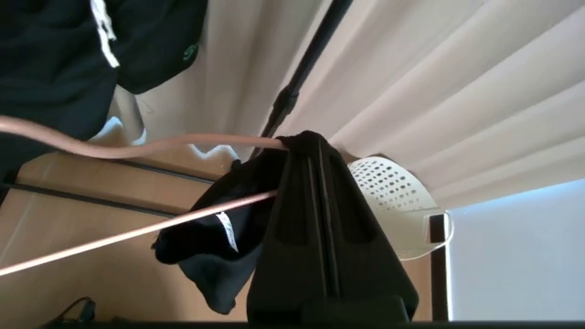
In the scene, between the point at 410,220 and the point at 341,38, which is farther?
the point at 410,220

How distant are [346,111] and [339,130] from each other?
8.6 centimetres

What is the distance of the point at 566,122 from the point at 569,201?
388 mm

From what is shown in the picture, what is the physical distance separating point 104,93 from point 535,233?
1335 mm

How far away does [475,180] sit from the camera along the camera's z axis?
42.92 inches

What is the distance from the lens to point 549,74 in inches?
24.02

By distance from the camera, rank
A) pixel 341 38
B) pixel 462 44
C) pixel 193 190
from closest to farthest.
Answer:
pixel 462 44 → pixel 341 38 → pixel 193 190

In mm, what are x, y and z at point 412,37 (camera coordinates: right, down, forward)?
(234, -245, 568)

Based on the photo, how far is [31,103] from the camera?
47.8 centimetres

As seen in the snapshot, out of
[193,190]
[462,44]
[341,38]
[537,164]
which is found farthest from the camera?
[193,190]

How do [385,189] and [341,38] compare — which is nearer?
[341,38]

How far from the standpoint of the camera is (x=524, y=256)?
1.041 meters

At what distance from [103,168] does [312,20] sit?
3.209 feet

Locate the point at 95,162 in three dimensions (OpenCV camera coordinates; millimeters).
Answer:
(-738, -11, 1109)

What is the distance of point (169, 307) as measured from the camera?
1027 mm

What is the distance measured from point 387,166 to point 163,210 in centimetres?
88.6

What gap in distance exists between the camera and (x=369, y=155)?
1114 mm

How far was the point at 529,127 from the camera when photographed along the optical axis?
0.776 metres

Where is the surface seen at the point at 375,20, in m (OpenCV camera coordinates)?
(0.170, -0.294, 0.599)

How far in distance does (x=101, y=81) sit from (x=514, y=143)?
1.030 metres

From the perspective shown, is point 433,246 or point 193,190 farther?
point 193,190

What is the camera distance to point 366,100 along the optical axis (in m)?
0.747

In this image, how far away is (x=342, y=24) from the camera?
612 mm
